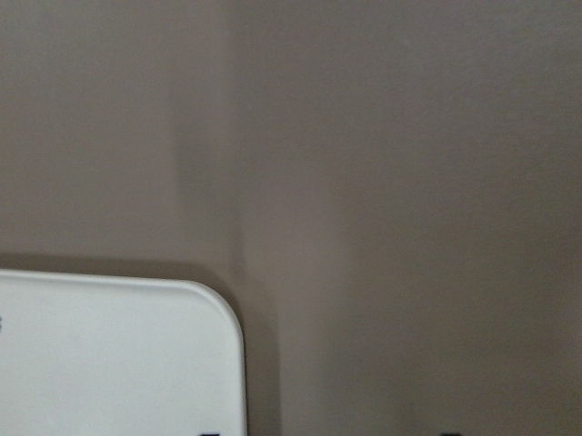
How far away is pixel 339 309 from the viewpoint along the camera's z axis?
0.218 meters

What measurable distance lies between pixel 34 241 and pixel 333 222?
0.671ft

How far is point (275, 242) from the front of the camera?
22.5 cm

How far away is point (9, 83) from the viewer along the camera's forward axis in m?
0.272

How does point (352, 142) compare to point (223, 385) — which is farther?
point (223, 385)

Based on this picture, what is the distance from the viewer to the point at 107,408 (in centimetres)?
27.5

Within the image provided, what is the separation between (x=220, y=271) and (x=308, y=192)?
0.225 feet

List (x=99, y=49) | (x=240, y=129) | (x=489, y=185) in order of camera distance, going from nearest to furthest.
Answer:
1. (x=489, y=185)
2. (x=240, y=129)
3. (x=99, y=49)

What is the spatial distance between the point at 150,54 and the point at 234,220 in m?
0.105

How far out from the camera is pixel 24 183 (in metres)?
0.278

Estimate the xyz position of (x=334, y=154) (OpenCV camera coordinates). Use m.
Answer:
(0.021, -0.031, 0.210)

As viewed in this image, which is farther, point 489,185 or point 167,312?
point 167,312

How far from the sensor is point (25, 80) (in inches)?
10.53

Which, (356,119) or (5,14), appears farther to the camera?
(5,14)

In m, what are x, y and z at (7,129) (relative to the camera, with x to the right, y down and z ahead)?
(-0.188, -0.058, 0.277)

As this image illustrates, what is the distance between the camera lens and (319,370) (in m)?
0.226

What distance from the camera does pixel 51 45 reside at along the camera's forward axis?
25.8cm

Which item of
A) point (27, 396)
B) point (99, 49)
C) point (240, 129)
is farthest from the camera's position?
point (27, 396)

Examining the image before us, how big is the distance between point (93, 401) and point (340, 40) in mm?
270

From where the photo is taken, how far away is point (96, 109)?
25.2 centimetres

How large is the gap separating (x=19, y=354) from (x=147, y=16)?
24.5cm

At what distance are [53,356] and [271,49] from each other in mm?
246

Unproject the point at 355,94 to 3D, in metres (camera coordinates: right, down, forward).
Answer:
(0.030, -0.059, 0.203)
